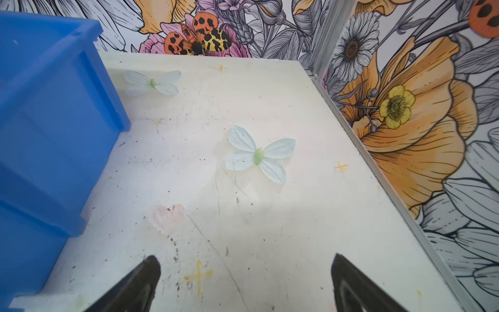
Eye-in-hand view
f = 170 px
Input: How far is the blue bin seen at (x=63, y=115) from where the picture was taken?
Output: 0.154 meters
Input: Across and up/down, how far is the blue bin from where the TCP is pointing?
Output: Left: 0.158 meters / up: 0.055 meters
